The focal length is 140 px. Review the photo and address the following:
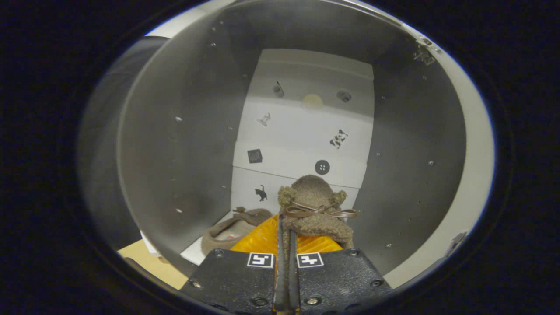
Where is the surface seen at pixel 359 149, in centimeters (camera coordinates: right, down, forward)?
(19.0, -2.8, 32.0)

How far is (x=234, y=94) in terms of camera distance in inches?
11.30

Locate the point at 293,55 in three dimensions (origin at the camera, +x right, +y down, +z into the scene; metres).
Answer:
(0.028, -0.366, 0.312)

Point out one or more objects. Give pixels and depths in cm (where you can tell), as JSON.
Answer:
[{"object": "ribbon bow", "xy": [316, 210]}, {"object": "open grey-walled shoe cabinet", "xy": [175, 145], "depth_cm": 16.7}, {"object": "white back panel", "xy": [302, 145], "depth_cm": 33.6}]

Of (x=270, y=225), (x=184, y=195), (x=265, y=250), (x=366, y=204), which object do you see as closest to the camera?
(x=265, y=250)

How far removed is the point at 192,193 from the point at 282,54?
0.485 meters

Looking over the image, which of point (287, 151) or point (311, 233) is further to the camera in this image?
point (287, 151)

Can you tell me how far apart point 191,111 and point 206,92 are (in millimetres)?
53

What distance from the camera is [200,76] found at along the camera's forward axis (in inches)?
6.58

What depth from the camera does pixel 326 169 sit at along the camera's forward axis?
33.4cm

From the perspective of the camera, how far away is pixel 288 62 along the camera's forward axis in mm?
318

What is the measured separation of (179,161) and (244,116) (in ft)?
0.737

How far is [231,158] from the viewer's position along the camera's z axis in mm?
352

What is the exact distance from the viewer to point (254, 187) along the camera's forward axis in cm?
36.5

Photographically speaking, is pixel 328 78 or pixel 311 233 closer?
pixel 311 233

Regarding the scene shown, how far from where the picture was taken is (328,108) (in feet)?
1.052

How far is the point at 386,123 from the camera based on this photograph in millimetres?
243

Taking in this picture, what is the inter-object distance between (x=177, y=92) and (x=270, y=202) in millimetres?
356
